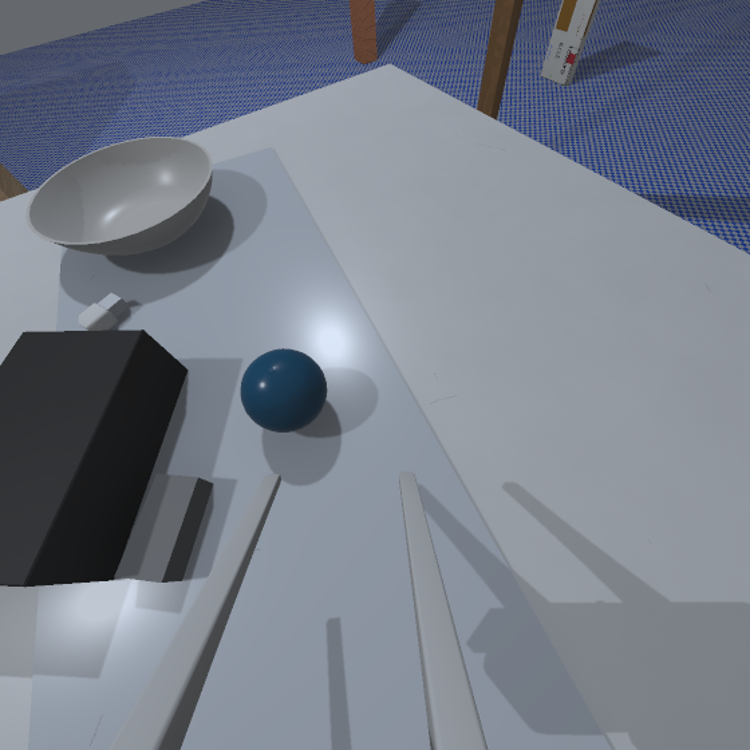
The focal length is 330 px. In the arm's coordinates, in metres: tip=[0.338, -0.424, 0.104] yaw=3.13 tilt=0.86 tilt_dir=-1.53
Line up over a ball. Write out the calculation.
Ball: at (283, 390)
Going straight down, the gripper lands at: (357, 501)
Error right in the image ≈ -0.040 m
Error up in the image ≈ 0.057 m
Image right, in the arm's axes = (cos(yaw), sin(yaw)) = (cos(3.13), sin(3.13)) = (-1.000, 0.012)
Image up, in the arm's axes = (-sin(yaw), cos(yaw)) = (-0.012, -1.000)
Move = error right * image right + error up * image up = -0.040 * (-1.000, 0.012) + 0.057 * (-0.012, -1.000) = (0.039, -0.057) m
Goal = tip + move = (0.338, -0.424) + (0.039, -0.057) = (0.377, -0.481) m
Distance to move = sqrt(0.039^2 + (-0.057)^2) = 0.069 m
Lined up already (within 0.02 m)? 0.069 >= 0.02, so no
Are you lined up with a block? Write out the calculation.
Block: at (166, 529)
Going straight down, the gripper lands at: (357, 501)
Error right in the image ≈ -0.111 m
Error up in the image ≈ -0.015 m
Image right, in the arm's axes = (cos(yaw), sin(yaw)) = (cos(3.13), sin(3.13)) = (-1.000, 0.012)
Image up, in the arm's axes = (-sin(yaw), cos(yaw)) = (-0.012, -1.000)
Move = error right * image right + error up * image up = -0.111 * (-1.000, 0.012) + (-0.015) * (-0.012, -1.000) = (0.111, 0.014) m
Goal = tip + move = (0.338, -0.424) + (0.111, 0.014) = (0.449, -0.410) m
Distance to move = sqrt(0.111^2 + 0.014^2) = 0.112 m
Lined up (within 0.02 m)? 0.112 >= 0.02, so no
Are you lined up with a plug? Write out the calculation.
Plug: at (103, 314)
Going straight down, the gripper lands at: (357, 501)
Error right in the image ≈ -0.225 m
Error up in the image ≈ 0.158 m
Image right, in the arm's axes = (cos(yaw), sin(yaw)) = (cos(3.13), sin(3.13)) = (-1.000, 0.012)
Image up, in the arm's axes = (-sin(yaw), cos(yaw)) = (-0.012, -1.000)
Move = error right * image right + error up * image up = -0.225 * (-1.000, 0.012) + 0.158 * (-0.012, -1.000) = (0.223, -0.161) m
Goal = tip + move = (0.338, -0.424) + (0.223, -0.161) = (0.561, -0.585) m
Distance to move = sqrt(0.223^2 + (-0.161)^2) = 0.275 m
Lined up (within 0.02 m)? 0.275 >= 0.02, so no
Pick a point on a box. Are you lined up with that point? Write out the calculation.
Box: at (78, 449)
Going straight down, the gripper lands at: (357, 501)
Error right in the image ≈ -0.150 m
Error up in the image ≈ 0.023 m
Image right, in the arm's axes = (cos(yaw), sin(yaw)) = (cos(3.13), sin(3.13)) = (-1.000, 0.012)
Image up, in the arm's axes = (-sin(yaw), cos(yaw)) = (-0.012, -1.000)
Move = error right * image right + error up * image up = -0.150 * (-1.000, 0.012) + 0.023 * (-0.012, -1.000) = (0.150, -0.025) m
Goal = tip + move = (0.338, -0.424) + (0.150, -0.025) = (0.488, -0.449) m
Distance to move = sqrt(0.150^2 + (-0.025)^2) = 0.152 m
Lined up (within 0.02 m)? 0.152 >= 0.02, so no
